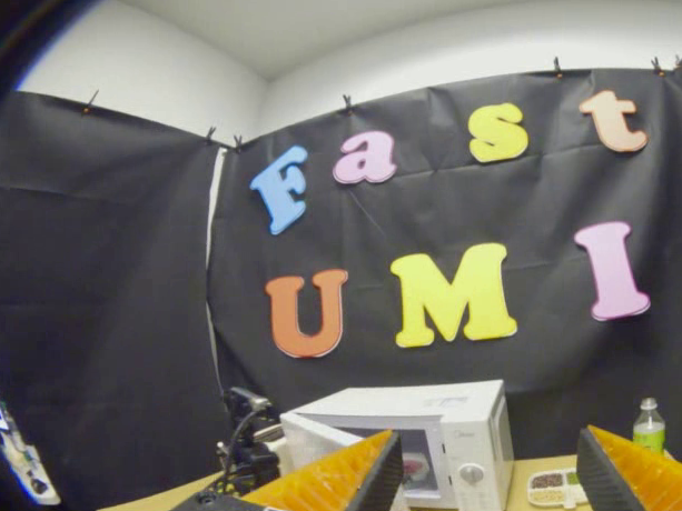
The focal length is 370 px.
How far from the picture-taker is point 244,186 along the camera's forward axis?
130.7 centimetres

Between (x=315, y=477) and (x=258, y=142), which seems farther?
(x=258, y=142)

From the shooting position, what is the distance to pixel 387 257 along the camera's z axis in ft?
3.419

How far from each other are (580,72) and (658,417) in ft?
3.955

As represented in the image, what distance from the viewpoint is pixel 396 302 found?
0.993 meters

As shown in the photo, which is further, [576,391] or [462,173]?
[462,173]

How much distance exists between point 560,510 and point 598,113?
3.925 feet

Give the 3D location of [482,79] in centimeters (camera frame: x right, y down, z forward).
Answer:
(41.4, -71.1, 103.6)

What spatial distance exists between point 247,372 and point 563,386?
968mm

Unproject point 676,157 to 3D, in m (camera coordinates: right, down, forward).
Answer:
(0.897, -0.376, 0.646)

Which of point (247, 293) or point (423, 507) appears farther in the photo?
point (247, 293)

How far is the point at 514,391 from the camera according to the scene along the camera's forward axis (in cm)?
75.8

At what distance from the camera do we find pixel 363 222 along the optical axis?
3.642 feet

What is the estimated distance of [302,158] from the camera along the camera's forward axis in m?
1.256

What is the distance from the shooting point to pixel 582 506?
368 millimetres

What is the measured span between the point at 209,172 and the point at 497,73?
3.713ft

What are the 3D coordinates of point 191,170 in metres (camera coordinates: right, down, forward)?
(-0.634, -0.388, 1.330)

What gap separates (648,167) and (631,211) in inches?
6.84

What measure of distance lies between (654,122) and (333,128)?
108.9 cm

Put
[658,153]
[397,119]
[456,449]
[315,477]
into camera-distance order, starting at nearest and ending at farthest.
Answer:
[315,477] → [456,449] → [658,153] → [397,119]

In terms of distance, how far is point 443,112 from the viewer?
1.075 meters

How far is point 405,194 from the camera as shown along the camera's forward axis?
3.488ft

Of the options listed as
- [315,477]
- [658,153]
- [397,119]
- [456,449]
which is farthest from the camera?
[397,119]
